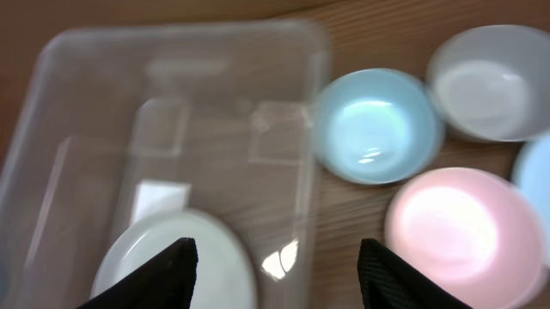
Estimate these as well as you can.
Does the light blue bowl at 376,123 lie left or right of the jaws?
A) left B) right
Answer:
B
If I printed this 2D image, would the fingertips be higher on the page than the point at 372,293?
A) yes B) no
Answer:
A
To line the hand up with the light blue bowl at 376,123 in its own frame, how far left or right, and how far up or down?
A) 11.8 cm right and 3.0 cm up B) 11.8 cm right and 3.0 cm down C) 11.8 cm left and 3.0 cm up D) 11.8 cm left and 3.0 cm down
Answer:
B
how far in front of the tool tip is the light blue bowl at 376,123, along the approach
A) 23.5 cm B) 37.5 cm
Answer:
A
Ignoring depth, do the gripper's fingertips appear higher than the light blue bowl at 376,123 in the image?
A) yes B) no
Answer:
B
